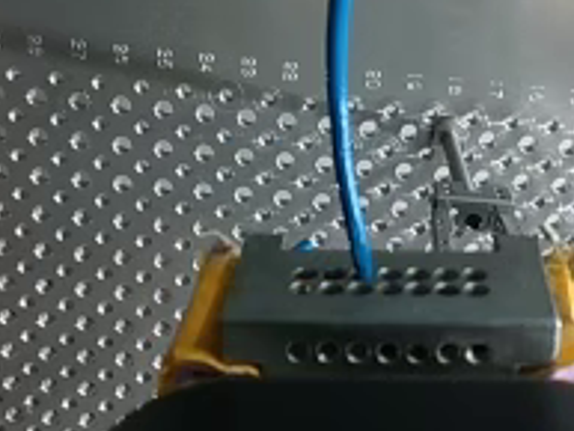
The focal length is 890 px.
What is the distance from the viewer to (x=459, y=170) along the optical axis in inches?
17.11

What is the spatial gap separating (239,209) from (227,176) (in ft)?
0.063

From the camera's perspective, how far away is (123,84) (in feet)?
1.531

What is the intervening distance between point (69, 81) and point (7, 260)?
0.112 metres

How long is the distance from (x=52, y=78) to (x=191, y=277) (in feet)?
0.420

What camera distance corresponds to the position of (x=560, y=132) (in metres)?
0.451

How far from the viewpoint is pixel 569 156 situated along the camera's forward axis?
0.455m

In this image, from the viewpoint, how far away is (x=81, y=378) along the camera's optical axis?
1.790 ft

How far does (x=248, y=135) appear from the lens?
47.2 cm

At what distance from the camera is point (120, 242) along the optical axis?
503 millimetres

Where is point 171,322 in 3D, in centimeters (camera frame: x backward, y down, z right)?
(-52.9, 6.2, -6.7)

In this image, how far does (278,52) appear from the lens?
454mm

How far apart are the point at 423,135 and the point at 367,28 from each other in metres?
0.063

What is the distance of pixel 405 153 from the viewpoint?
47.1 cm

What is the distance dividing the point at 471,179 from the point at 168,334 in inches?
8.01

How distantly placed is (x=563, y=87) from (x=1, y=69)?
0.924ft

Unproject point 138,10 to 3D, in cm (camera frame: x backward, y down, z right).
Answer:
(-45.1, -10.0, -7.1)

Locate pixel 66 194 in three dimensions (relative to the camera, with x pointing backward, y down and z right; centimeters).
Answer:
(-49.2, -1.1, -11.5)
